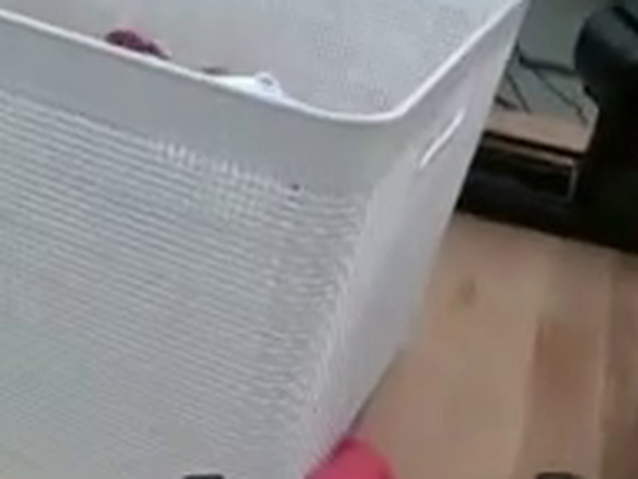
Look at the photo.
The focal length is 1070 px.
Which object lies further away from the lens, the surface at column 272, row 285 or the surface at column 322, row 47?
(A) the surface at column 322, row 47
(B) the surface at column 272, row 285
(A)
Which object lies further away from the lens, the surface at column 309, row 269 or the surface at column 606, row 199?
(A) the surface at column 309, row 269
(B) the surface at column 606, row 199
(B)
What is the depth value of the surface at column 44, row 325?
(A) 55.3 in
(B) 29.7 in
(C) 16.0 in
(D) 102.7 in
(C)
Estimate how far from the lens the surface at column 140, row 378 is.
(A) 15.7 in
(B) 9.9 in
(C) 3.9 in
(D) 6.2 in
(A)
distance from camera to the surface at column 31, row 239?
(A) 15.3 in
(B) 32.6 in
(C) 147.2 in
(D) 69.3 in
(A)
